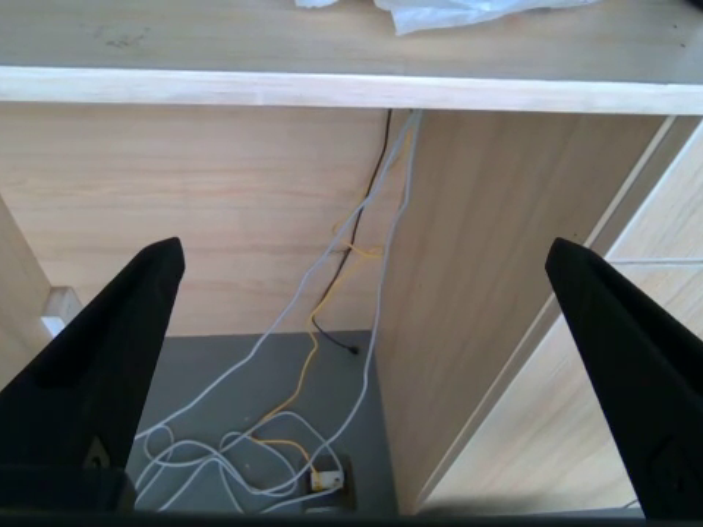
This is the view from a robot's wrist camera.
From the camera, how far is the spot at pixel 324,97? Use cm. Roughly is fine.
approximately 27 centimeters
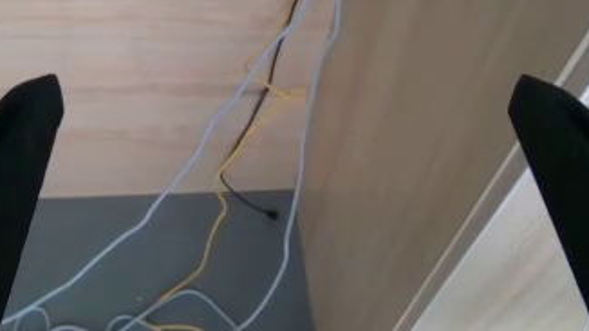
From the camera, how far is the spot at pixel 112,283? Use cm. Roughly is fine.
approximately 110 centimeters
